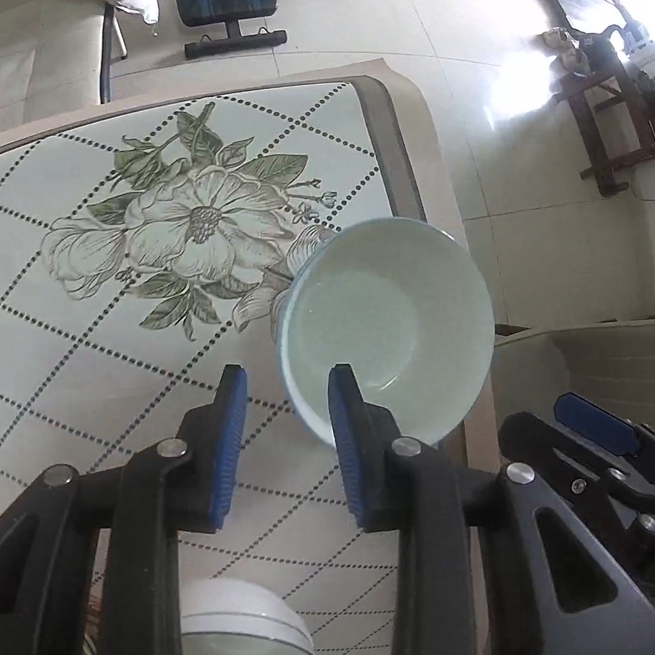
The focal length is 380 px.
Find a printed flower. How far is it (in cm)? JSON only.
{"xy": [207, 221], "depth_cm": 21.0}
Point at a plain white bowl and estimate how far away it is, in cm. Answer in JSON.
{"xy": [393, 299], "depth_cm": 22.2}
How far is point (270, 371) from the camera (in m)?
0.212
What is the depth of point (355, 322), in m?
0.221
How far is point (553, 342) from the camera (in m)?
0.587
